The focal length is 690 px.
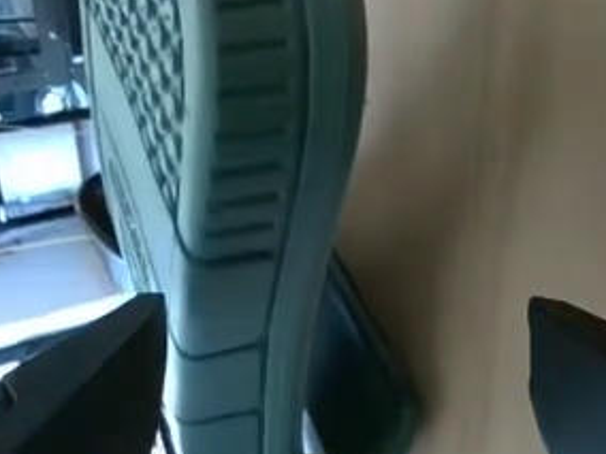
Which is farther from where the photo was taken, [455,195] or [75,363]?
[455,195]

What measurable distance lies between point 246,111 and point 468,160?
0.076m

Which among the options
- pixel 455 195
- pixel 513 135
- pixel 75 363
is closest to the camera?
pixel 75 363

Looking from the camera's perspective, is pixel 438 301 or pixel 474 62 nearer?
pixel 474 62

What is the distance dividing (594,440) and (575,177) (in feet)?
0.192

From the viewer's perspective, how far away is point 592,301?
0.134 m

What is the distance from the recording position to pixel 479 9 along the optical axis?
143 millimetres

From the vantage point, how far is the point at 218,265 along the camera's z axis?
0.109 m

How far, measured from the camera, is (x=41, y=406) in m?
0.068

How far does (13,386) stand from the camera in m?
0.072

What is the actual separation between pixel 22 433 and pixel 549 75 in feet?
0.359

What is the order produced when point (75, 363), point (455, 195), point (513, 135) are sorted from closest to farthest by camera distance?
point (75, 363) → point (513, 135) → point (455, 195)

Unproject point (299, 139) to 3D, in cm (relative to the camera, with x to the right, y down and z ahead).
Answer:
(-0.1, -1.3, 10.2)

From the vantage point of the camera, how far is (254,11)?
9.3 cm

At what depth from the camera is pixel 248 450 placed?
131 mm

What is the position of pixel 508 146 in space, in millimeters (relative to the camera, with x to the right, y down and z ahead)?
(43, -17, 144)

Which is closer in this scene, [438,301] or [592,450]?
[592,450]

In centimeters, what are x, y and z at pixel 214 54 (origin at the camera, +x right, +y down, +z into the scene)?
(-1.2, -2.3, 9.3)

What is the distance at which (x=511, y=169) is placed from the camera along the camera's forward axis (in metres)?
0.146

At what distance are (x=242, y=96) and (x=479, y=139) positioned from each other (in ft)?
0.242

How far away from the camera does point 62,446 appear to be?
0.067 meters
